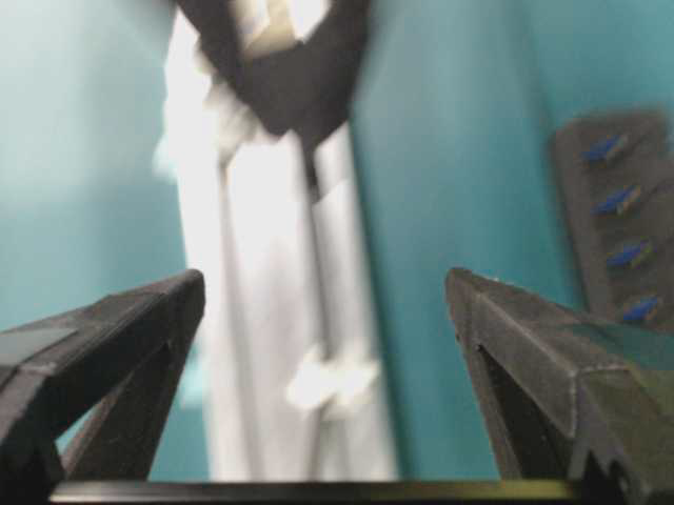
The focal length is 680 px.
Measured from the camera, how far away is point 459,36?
0.30 metres

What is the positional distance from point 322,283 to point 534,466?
14.7cm

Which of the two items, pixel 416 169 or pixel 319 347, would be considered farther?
pixel 416 169

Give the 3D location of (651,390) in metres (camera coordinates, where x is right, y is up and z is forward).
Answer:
(0.038, -0.015, 0.082)

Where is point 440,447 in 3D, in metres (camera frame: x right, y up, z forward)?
(0.042, -0.071, 0.263)

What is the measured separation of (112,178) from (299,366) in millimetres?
118

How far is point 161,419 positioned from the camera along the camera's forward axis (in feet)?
0.44

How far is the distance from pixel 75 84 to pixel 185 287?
0.655 ft

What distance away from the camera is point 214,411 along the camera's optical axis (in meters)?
0.25

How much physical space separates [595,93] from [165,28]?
19.2 centimetres

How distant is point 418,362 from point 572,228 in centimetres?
8.0

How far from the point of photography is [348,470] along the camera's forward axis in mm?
243

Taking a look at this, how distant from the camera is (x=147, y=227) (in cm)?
28.6

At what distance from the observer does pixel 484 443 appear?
263 mm

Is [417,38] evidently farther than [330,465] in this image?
Yes

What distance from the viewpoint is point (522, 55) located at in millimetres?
302

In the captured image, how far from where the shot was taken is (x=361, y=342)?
25.1 centimetres

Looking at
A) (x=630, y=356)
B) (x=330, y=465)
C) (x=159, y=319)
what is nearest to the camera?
(x=630, y=356)

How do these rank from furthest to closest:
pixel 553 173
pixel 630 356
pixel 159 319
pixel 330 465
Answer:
1. pixel 553 173
2. pixel 330 465
3. pixel 159 319
4. pixel 630 356

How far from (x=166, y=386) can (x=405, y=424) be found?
0.15 metres

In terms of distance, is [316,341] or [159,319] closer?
[159,319]

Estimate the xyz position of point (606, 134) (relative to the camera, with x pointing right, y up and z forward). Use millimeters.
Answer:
(110, 52, 276)

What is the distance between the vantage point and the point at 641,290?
262mm
